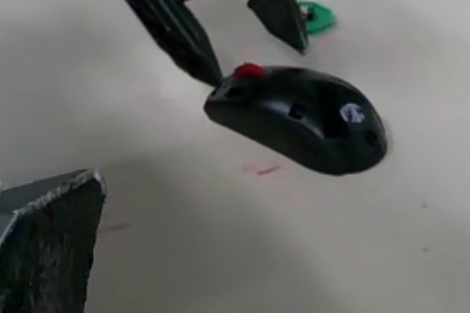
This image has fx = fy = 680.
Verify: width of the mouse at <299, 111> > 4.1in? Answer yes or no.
no

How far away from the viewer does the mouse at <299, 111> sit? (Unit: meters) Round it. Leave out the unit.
0.36

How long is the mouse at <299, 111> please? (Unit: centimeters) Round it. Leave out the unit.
10

